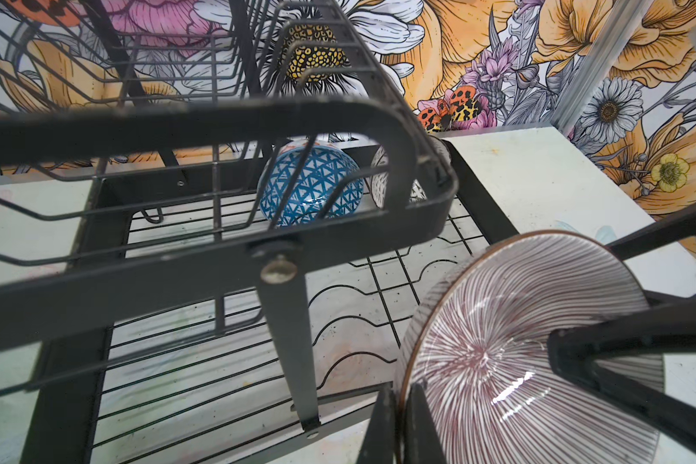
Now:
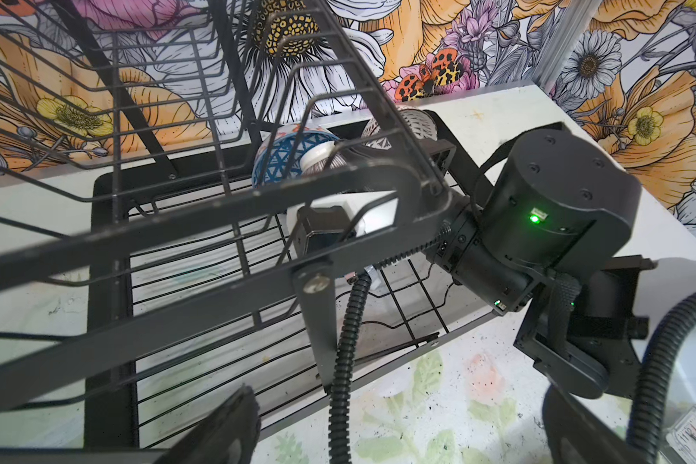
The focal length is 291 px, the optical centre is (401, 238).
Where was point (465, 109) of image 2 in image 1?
[481, 145]
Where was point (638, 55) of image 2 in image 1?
[660, 103]
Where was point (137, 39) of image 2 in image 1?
[169, 55]
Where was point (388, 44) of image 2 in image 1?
[408, 77]
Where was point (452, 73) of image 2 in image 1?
[470, 110]
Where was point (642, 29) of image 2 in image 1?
[664, 77]
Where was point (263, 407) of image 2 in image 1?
[234, 440]
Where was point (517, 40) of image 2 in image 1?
[536, 83]
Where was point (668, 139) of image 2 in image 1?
out of view
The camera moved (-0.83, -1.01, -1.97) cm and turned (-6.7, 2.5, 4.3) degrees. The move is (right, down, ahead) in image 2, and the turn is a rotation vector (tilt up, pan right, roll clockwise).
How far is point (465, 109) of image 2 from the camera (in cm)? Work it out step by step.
Match in image 1: (481, 145)
Lens distortion: small, but non-square pixels can throw off triangulation
Depth: about 56.6 cm
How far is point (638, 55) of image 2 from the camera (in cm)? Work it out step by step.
Match in image 1: (660, 103)
Lens distortion: small, but non-square pixels can throw off triangulation
Depth: about 53.4 cm
